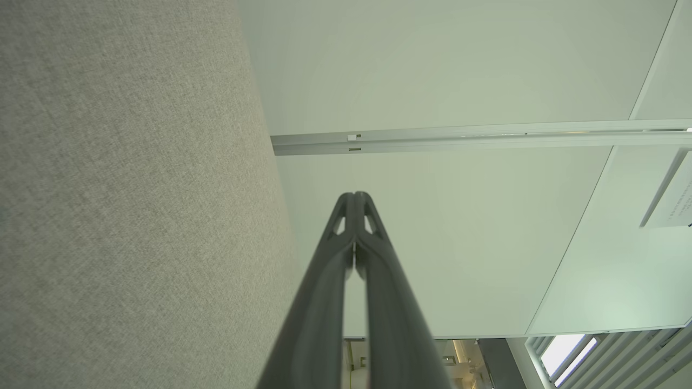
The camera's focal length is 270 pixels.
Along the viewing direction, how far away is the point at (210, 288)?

23.4 cm

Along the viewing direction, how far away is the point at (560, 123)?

69.6 cm

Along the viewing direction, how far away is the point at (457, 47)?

61.1 cm

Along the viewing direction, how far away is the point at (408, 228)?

91.9 cm

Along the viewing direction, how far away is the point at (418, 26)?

59.1 cm

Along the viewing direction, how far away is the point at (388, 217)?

89.1 cm

